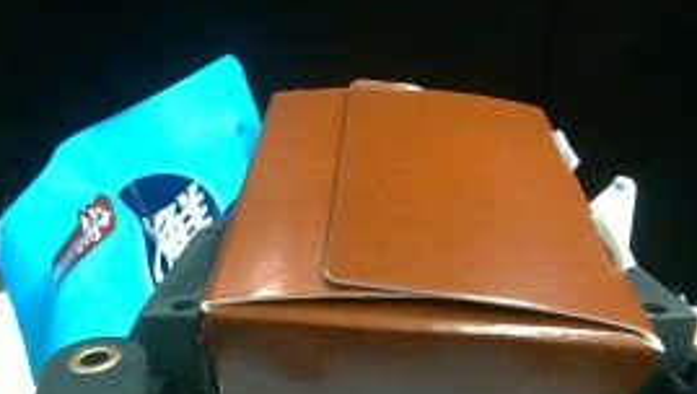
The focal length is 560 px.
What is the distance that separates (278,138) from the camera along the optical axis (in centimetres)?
10.2

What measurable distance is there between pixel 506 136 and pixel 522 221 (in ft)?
0.100

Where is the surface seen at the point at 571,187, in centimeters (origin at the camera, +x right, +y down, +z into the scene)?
(3.6, -0.1, 9.2)

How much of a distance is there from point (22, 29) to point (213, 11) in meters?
0.471

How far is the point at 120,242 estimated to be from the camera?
16.7 centimetres

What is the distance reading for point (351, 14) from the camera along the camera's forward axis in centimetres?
107.5

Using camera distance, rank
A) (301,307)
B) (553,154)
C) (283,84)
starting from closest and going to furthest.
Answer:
(301,307) < (553,154) < (283,84)

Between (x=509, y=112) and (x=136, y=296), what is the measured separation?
11.8 cm

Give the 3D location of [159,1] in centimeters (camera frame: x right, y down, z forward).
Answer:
(-38.0, -39.0, 115.5)

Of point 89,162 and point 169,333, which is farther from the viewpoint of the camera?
point 89,162

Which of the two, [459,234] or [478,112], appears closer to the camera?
[459,234]

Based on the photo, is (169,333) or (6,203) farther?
(6,203)

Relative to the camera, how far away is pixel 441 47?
3.484 feet

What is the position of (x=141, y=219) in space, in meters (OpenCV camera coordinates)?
(-0.068, 0.007, 0.182)

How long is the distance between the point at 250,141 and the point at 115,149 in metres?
0.070

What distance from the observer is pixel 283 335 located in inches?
2.59

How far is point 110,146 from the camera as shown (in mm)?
180

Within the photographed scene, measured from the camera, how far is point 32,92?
51.31 inches

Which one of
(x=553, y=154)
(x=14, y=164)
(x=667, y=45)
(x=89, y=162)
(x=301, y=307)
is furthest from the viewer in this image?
(x=14, y=164)

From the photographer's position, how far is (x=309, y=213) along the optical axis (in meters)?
0.082

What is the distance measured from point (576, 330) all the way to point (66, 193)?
0.450ft

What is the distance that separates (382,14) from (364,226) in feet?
3.416

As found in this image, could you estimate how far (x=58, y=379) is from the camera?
0.214 ft
